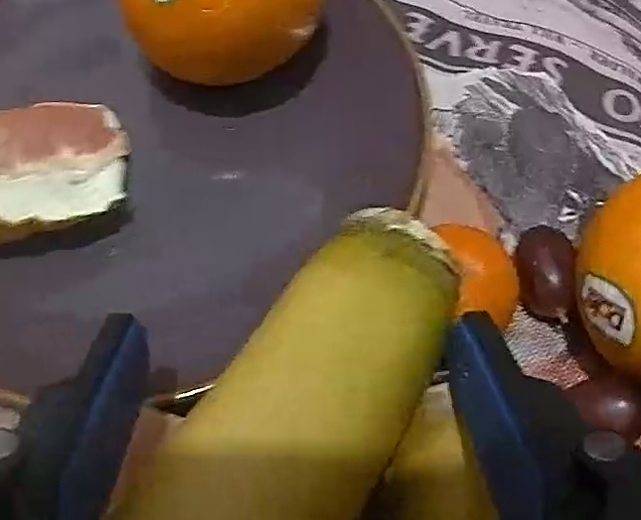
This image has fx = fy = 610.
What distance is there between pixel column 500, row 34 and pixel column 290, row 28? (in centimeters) 8.8
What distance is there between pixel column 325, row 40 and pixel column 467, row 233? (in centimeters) 9.5
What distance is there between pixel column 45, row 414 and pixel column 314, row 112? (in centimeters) 13.7
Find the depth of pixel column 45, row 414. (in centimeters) 8.4
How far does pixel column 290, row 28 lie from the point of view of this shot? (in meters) 0.176
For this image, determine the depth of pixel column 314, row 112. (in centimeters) 19.3
